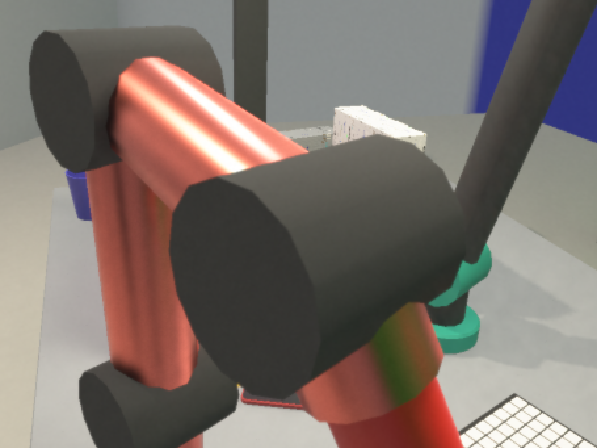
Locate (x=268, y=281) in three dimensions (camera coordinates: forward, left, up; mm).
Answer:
(229, 12, -23)

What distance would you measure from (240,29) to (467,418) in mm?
2287

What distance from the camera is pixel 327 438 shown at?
722 mm

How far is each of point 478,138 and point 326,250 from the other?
1.979 ft

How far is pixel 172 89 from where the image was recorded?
0.35 m

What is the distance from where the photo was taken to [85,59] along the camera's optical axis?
0.37m

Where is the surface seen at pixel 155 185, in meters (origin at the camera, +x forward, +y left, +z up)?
(0.340, 0.084, 0.023)

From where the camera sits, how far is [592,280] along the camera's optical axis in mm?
1110

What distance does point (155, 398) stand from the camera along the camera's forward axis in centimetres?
49.3

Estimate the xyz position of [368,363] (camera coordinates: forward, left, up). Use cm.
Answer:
(25.4, -3.1, -6.1)

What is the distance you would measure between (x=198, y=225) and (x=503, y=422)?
2.042 feet

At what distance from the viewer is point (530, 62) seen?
67.6cm

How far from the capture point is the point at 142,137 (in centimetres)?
34.3

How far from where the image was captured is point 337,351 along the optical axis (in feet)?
0.76

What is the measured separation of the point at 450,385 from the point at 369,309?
0.64m

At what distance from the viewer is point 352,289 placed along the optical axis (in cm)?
22.6
